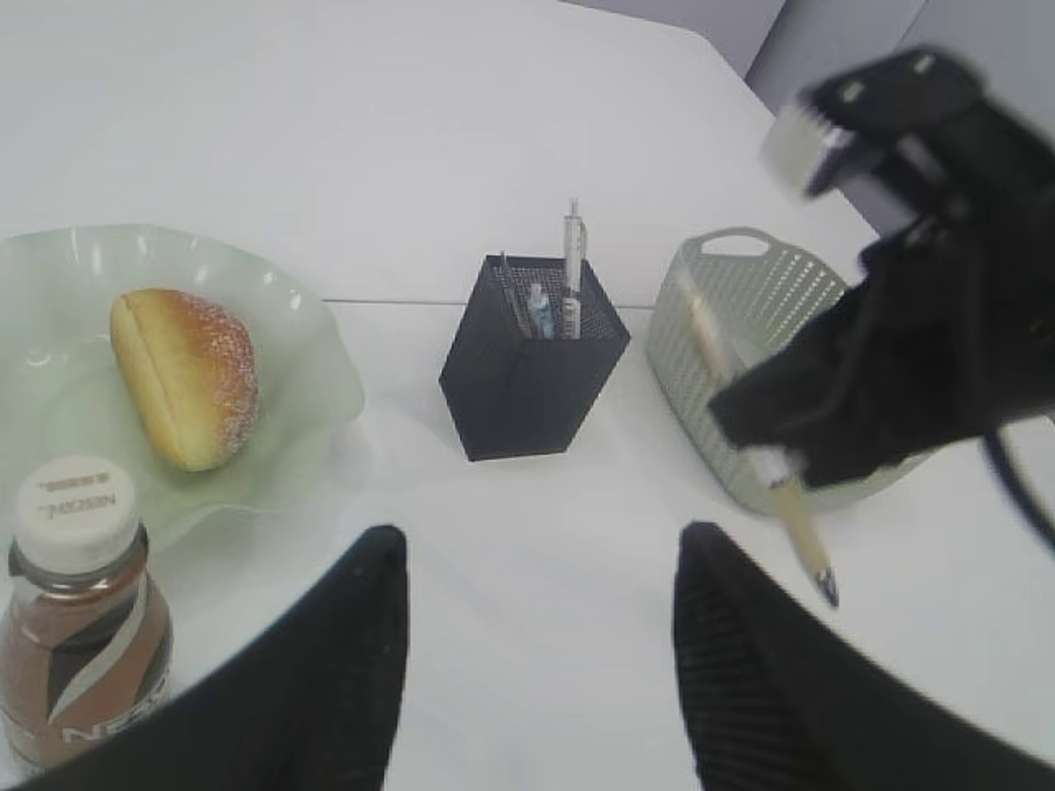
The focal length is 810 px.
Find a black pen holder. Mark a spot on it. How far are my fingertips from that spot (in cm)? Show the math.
Where the fingertips would meet: at (544, 580), depth ≈ 12.0 cm
Black pen holder: at (521, 391), depth ≈ 46.6 cm
Forward = object depth − fingertip depth = 46.6 − 12.0 = 34.6 cm
Right of the fingertips ≈ -0.7 cm
Down from the fingertips ≈ -1.8 cm
Straight-line distance = √(forward² + right² + down²) = √(34.6² + (-0.7)² + (-1.8)²) = 34.7 cm
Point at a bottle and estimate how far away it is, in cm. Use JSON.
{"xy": [86, 627], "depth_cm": 25.1}
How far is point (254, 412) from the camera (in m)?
0.44
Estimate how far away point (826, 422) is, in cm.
29.2
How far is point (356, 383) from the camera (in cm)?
44.7
